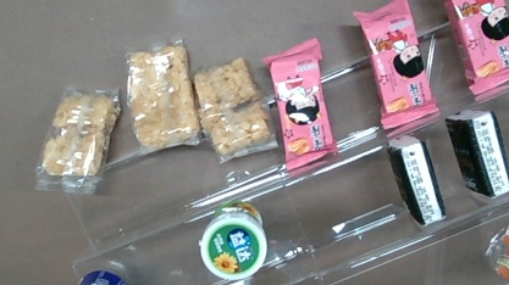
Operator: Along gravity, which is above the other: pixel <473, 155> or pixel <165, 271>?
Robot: It's pixel <473, 155>.
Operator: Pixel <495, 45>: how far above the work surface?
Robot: It's 66 millimetres up.
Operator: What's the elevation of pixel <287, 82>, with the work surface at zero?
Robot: Its height is 65 millimetres.
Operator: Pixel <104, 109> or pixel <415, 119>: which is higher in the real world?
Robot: Pixel <415, 119> is higher.
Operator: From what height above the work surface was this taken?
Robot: The camera is at 548 millimetres.
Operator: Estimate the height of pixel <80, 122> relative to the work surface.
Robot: Its height is 32 millimetres.
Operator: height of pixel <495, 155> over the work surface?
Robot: It's 144 millimetres up.
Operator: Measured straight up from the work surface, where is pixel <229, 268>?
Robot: It's 167 millimetres up.
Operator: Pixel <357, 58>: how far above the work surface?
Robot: It's 0 millimetres up.
